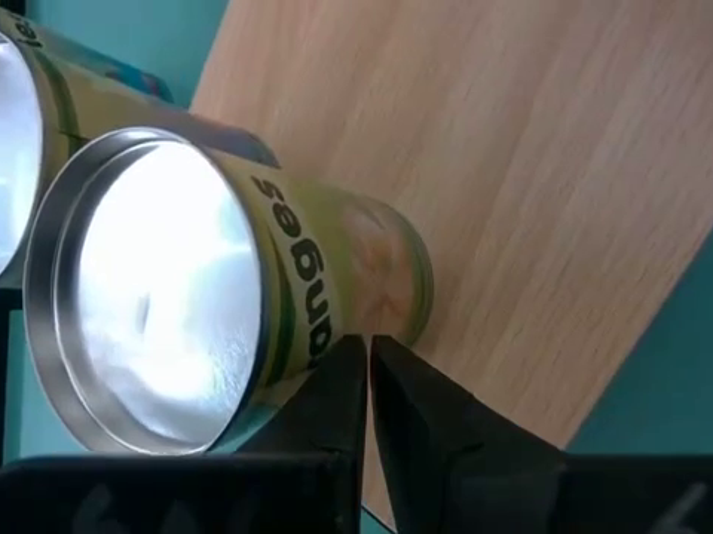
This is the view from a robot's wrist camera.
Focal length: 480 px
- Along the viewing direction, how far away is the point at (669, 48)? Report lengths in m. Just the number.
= 0.140
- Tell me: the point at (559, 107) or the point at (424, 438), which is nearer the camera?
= point at (424, 438)
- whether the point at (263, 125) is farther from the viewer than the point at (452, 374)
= yep
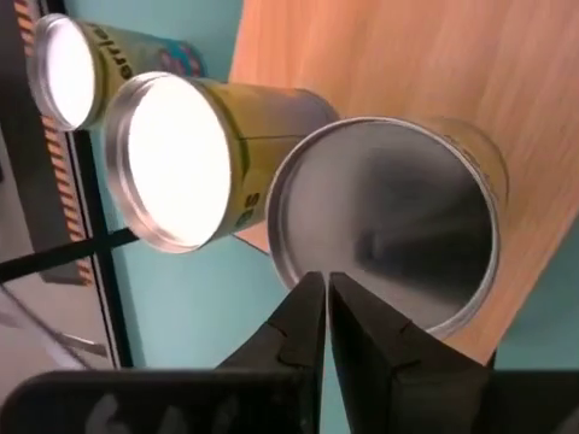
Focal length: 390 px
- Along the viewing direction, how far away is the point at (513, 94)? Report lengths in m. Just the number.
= 0.168
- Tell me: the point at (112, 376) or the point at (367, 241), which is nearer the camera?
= point at (112, 376)
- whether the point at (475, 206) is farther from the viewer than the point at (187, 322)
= nope
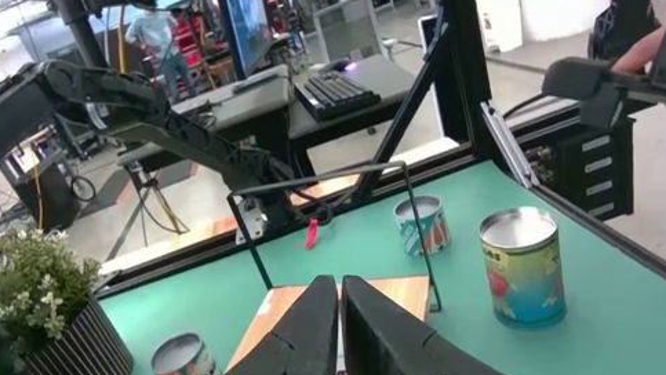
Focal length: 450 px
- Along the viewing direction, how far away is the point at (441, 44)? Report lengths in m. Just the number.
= 0.694
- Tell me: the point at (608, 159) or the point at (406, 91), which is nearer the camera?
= point at (608, 159)
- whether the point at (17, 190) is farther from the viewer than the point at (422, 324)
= yep
